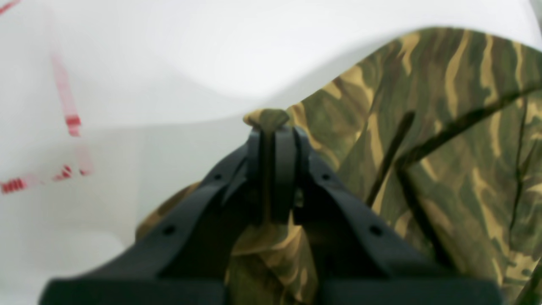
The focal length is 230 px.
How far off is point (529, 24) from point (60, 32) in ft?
1.245

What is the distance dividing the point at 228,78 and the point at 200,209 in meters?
0.131

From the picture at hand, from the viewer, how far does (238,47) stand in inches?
6.98

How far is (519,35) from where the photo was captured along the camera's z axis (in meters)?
0.192

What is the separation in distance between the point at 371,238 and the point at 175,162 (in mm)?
154

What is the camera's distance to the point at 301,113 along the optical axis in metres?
0.164

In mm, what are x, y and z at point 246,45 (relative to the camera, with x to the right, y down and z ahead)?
(-23, -85, 178)

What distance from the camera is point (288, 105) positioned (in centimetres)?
18.1

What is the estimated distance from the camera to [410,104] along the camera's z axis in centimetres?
18.3

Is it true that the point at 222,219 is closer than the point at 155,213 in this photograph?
Yes

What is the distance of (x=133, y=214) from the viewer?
0.571 ft

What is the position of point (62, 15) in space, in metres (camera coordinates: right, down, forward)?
(-0.158, -0.104, 0.167)

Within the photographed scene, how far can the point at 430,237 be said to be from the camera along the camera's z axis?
0.582 feet

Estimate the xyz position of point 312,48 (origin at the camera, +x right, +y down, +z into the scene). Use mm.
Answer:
(29, -84, 182)

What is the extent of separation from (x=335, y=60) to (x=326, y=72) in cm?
1.2

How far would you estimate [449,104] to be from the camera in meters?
0.187

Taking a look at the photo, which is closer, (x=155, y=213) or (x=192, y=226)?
(x=192, y=226)

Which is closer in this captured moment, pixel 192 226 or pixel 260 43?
pixel 192 226

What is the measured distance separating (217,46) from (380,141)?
0.145 m

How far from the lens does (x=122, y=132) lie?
0.565ft

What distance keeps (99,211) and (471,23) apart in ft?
1.097
